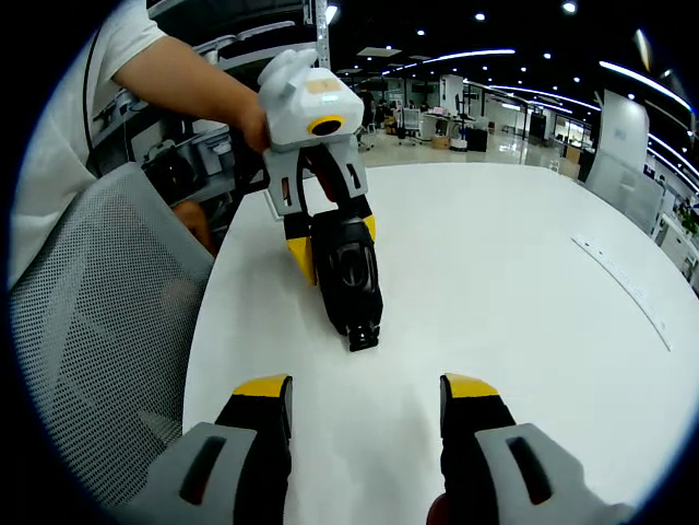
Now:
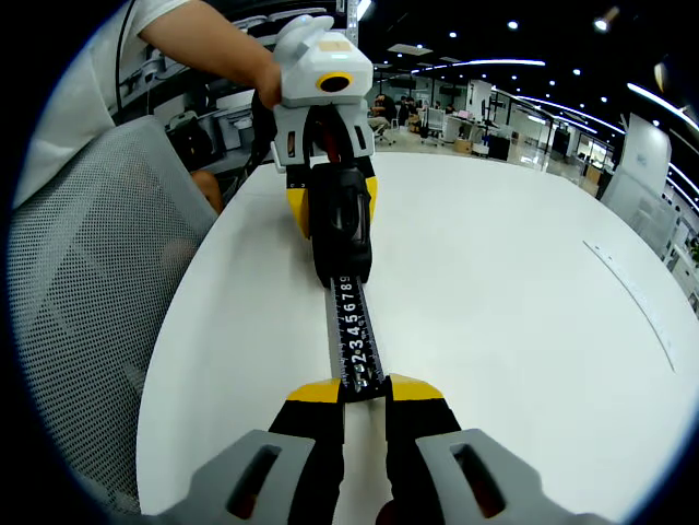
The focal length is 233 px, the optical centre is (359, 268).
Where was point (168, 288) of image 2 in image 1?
[175, 338]
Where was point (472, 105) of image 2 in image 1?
[446, 100]
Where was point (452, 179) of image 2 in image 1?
[441, 190]
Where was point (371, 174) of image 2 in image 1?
[369, 213]
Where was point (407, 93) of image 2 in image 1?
[380, 95]
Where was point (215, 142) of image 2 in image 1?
[196, 169]
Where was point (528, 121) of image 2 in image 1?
[502, 110]
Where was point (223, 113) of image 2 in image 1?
[201, 138]
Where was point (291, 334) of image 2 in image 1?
[316, 380]
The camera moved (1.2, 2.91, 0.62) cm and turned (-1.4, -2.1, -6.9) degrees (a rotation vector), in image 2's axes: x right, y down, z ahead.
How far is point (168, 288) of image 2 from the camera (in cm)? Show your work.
Same point in image 1: (175, 338)
Lens distortion: too large to triangulate
Depth by eye ≈ 19.3 cm
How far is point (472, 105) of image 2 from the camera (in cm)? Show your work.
Same point in image 1: (446, 100)
Lens distortion: too large to triangulate
Depth by eye ≈ 393.8 cm
